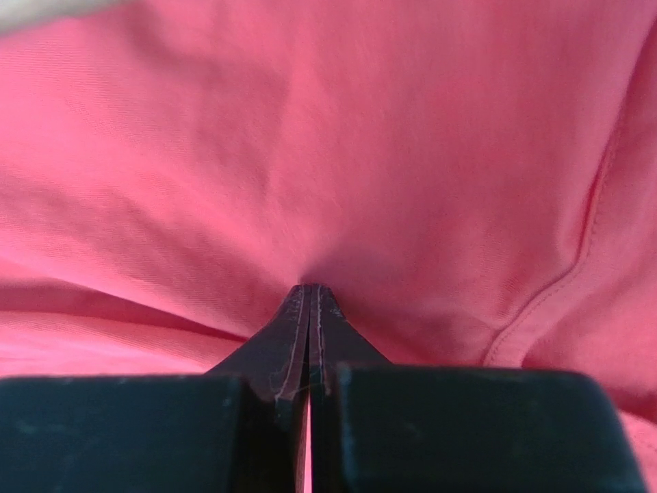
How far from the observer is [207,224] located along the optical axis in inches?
5.49

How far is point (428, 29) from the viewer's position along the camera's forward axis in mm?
110

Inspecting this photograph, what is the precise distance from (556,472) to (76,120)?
0.15 m

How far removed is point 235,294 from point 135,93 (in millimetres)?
70

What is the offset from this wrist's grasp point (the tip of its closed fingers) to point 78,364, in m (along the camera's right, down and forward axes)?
(-0.091, 0.030, 0.019)

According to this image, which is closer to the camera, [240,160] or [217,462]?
[217,462]

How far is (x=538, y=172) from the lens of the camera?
0.12 meters

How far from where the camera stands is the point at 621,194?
0.391ft

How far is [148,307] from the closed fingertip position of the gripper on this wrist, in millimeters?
61

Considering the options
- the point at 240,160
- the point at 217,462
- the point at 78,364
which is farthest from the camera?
the point at 78,364

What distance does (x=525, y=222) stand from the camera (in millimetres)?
126

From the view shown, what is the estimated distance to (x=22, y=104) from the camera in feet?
0.43

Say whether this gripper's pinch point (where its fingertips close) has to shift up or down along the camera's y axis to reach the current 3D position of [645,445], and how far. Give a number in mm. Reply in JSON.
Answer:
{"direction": "down", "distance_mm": 50}

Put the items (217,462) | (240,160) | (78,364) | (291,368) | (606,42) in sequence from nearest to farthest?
(217,462) < (291,368) < (606,42) < (240,160) < (78,364)

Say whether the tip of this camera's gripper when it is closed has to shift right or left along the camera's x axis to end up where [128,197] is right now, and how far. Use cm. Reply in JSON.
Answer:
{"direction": "left", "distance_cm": 5.8}

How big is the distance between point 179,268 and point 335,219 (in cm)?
5.6

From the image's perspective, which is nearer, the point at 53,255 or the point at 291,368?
the point at 291,368

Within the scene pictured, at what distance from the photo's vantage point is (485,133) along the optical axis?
0.392ft

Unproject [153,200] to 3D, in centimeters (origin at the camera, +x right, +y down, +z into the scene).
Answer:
(-5.6, -1.5, 13.9)

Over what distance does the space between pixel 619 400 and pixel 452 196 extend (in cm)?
9.0

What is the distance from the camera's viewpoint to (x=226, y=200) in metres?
0.13

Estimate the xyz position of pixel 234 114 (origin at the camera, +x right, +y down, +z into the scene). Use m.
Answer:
(-0.027, -0.038, 0.126)

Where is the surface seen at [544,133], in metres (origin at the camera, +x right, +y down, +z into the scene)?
(0.056, -0.029, 0.116)

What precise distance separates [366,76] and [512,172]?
0.05 metres

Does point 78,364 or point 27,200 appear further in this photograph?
point 78,364

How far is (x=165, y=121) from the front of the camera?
0.13 m

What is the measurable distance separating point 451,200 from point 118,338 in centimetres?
12.4
